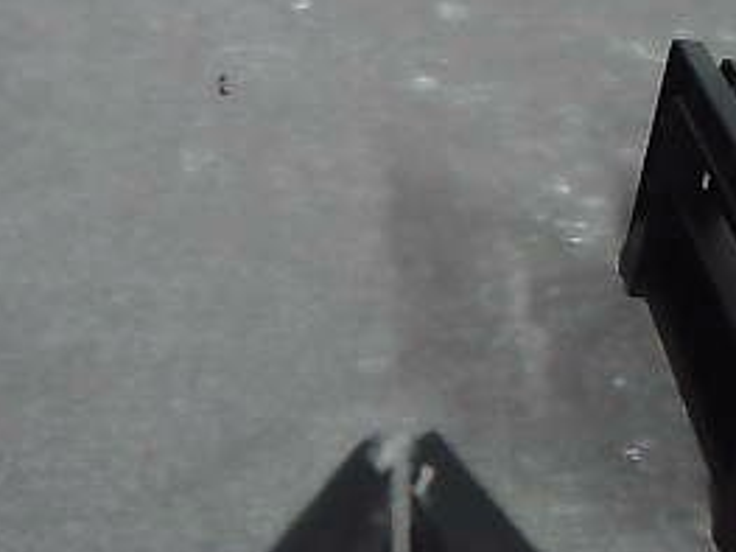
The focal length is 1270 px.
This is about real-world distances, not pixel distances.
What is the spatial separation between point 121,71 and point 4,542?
229mm

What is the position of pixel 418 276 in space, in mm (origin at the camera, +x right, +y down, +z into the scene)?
(15, 0, 373)

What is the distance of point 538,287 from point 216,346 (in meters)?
0.10

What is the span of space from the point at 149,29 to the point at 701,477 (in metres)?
0.29

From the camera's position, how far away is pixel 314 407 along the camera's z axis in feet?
1.06

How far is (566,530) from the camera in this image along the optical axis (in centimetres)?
29.5

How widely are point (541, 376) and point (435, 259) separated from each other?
0.06 metres

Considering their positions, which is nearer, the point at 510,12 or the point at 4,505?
the point at 4,505

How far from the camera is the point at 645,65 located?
503 millimetres

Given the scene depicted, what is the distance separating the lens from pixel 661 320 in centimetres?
35.7

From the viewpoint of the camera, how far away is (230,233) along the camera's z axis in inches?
15.14

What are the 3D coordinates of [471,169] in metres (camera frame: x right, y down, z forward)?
(0.035, -0.036, 0.425)

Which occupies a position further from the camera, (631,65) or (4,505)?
(631,65)

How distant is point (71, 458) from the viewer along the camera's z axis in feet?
0.99

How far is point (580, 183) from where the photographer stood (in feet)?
1.39

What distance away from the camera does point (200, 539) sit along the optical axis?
0.29m

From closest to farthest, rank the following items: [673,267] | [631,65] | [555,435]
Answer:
[555,435]
[673,267]
[631,65]

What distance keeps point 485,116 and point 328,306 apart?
0.13 metres

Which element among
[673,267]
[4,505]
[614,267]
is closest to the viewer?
[4,505]

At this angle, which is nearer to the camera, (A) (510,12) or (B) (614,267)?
(B) (614,267)

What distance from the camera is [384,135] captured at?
441 millimetres

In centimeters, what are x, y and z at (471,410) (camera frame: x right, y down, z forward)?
(2.6, 3.4, 32.6)

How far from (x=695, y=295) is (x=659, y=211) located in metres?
0.03
